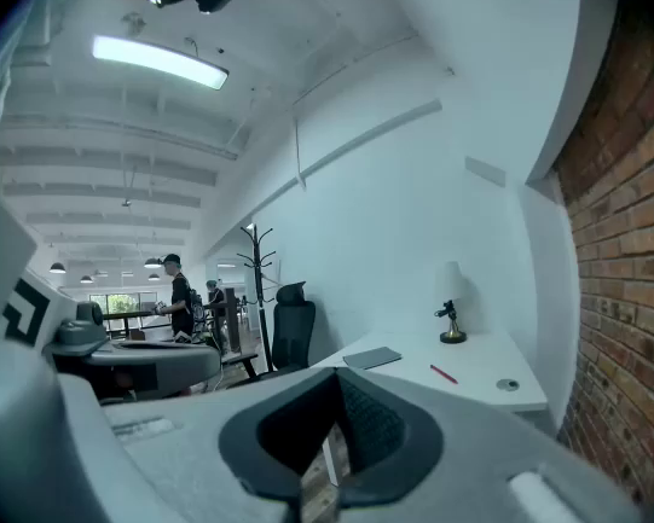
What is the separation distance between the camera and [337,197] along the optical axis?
4.709 ft

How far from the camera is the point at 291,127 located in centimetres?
186.5

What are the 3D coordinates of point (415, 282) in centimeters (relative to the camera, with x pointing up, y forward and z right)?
(-11.7, 99.9, 51.6)

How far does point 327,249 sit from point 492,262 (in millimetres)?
1125

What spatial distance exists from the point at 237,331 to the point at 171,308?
144.9cm

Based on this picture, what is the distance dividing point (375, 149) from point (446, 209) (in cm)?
70.5

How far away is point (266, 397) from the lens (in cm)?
6.2

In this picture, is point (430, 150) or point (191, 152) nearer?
point (430, 150)

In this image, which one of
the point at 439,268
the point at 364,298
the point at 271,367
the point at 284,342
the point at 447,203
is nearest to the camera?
the point at 439,268

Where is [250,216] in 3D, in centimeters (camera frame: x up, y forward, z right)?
(62.8, 244.6, -105.9)

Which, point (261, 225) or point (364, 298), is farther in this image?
point (261, 225)

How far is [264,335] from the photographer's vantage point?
1551 mm

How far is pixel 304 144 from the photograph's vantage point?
1702mm

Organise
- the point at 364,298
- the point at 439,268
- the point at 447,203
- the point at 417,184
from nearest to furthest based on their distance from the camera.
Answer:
the point at 439,268
the point at 447,203
the point at 417,184
the point at 364,298

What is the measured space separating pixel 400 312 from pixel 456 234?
1.819ft

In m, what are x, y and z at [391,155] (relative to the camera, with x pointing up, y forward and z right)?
(0.744, 1.140, 0.435)

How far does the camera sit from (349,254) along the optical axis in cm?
132.3

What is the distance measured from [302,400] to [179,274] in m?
2.730

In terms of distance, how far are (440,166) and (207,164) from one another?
4.221m

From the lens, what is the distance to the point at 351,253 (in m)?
1.319

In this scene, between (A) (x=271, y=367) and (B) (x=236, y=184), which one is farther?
(B) (x=236, y=184)

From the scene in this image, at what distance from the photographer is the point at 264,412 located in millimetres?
54

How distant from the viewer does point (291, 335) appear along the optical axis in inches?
51.36
